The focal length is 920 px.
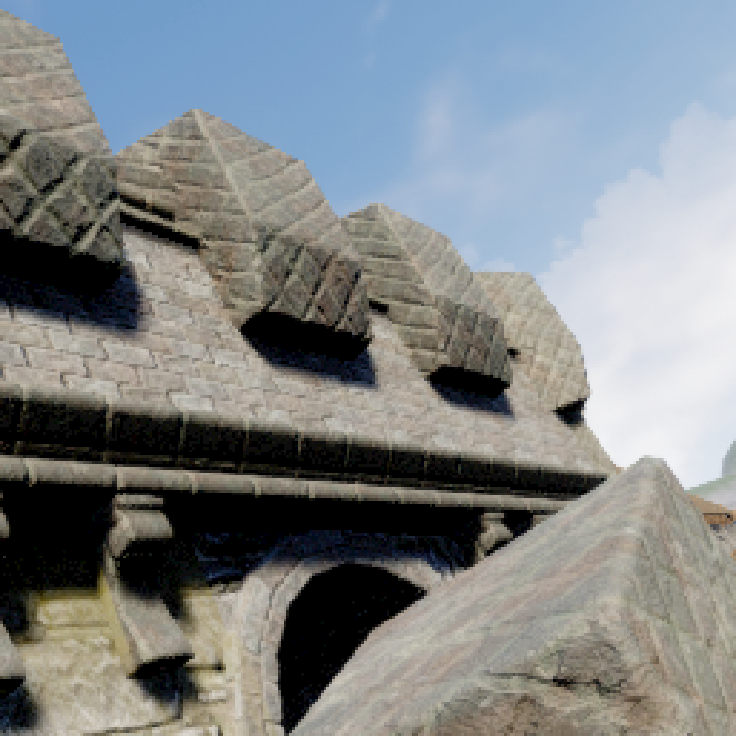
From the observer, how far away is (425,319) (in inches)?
331

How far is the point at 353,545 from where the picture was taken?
647 centimetres

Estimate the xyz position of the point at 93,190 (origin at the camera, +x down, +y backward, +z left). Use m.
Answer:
(-1.00, -5.14, 1.58)

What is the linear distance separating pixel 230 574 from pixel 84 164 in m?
2.53

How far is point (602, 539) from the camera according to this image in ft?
8.43

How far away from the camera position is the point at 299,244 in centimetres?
677

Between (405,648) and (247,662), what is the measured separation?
217 cm

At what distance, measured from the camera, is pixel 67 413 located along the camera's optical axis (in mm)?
4423

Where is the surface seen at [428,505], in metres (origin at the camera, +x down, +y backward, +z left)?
(1.07, -7.03, -0.43)

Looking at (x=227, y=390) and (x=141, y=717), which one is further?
(x=227, y=390)

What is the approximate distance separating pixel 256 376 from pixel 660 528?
3.82m

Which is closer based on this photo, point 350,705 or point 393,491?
point 350,705

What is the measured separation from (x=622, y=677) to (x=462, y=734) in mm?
413

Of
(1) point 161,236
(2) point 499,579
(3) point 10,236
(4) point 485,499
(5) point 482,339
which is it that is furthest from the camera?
(5) point 482,339

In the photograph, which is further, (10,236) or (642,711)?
(10,236)

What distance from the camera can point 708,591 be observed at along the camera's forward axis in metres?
2.61

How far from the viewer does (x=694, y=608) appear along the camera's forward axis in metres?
2.42

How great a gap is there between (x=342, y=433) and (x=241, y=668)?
200cm

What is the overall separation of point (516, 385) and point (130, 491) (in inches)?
250

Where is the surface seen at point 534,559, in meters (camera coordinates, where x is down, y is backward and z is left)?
(0.61, -2.91, -0.51)

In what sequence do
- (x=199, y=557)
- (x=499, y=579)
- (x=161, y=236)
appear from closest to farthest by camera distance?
(x=499, y=579), (x=199, y=557), (x=161, y=236)

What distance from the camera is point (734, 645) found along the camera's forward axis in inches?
97.1

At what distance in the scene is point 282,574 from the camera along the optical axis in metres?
5.63
